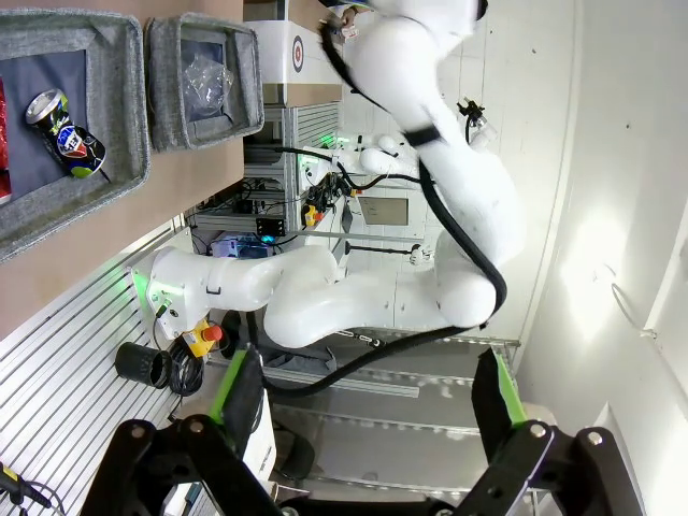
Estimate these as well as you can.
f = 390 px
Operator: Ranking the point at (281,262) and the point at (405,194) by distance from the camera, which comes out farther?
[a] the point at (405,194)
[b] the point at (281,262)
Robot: [a] the point at (405,194)
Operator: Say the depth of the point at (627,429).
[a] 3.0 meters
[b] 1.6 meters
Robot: [b] 1.6 meters
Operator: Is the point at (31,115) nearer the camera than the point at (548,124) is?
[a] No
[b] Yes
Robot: [b] Yes
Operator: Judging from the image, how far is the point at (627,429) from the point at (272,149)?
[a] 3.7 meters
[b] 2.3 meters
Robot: [b] 2.3 meters
